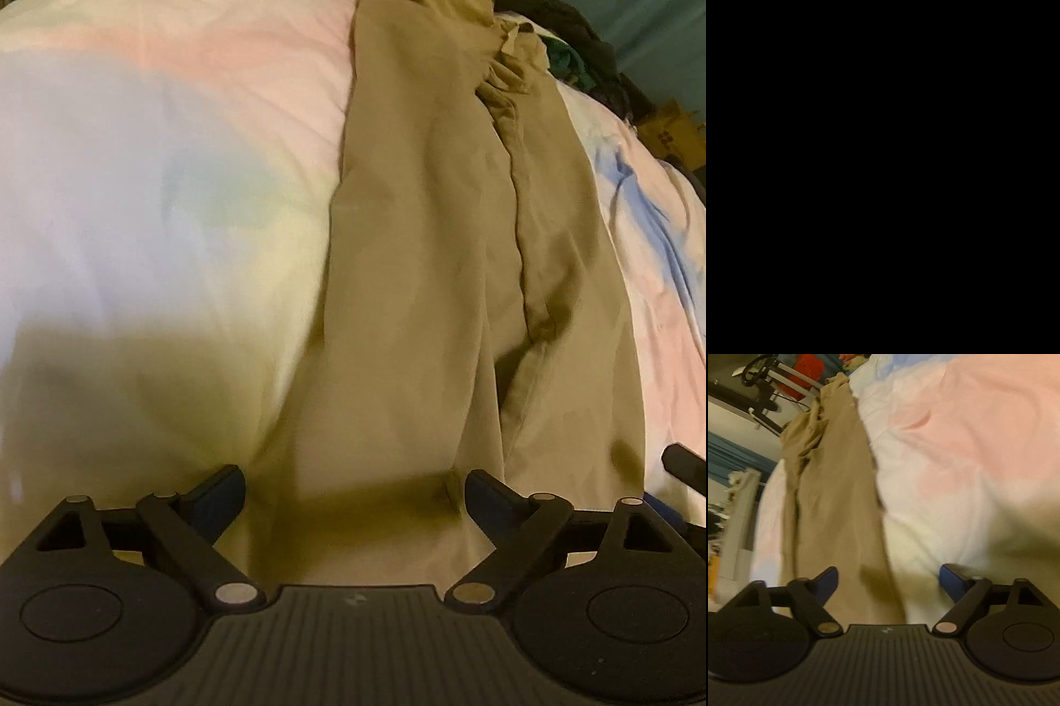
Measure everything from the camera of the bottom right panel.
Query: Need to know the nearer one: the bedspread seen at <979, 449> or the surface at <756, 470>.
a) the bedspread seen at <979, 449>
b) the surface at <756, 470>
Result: a
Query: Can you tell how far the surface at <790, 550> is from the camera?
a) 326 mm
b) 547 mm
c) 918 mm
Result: a
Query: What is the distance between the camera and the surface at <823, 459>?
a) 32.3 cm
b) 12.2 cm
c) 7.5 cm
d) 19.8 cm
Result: a
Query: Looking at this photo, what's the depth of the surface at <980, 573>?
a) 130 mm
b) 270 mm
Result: a
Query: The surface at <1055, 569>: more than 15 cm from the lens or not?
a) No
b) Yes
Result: a
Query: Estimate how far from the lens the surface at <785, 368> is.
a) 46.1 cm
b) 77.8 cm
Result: b
